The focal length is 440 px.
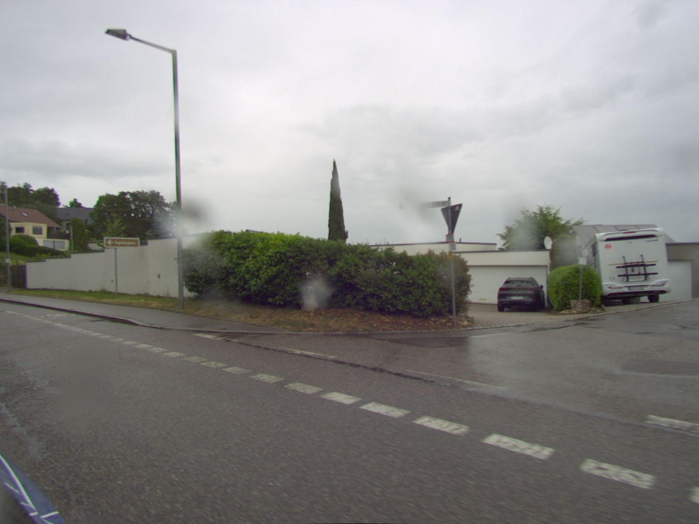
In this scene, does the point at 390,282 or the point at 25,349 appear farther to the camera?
the point at 390,282

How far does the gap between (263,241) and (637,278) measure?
1389 cm

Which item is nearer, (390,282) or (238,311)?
(390,282)

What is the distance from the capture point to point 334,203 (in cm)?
3089

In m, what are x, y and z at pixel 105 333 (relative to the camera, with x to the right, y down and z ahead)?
(-5.83, 1.68, 10.59)

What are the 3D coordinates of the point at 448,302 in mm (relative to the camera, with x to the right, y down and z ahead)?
(2486, 979, 10822)

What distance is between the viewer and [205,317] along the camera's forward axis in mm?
12674

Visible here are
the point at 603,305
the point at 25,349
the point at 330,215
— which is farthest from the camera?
the point at 330,215

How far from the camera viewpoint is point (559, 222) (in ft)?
97.2

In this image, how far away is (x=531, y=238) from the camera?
97.2 feet

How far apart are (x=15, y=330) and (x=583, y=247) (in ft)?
79.6

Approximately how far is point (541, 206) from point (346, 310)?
25178 mm

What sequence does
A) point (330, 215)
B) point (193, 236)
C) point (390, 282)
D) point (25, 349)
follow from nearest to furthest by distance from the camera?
point (25, 349), point (390, 282), point (193, 236), point (330, 215)

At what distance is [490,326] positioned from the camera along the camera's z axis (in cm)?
1038

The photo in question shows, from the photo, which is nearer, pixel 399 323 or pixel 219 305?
pixel 399 323

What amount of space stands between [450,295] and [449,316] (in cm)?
51

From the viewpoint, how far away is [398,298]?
10572mm

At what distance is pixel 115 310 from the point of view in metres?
16.1

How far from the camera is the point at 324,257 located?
37.6 ft

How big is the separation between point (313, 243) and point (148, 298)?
11.7 meters

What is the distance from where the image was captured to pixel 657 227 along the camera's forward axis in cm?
1614

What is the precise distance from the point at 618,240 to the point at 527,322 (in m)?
8.43

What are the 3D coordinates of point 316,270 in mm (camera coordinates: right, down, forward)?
(-917, 239, 12203)
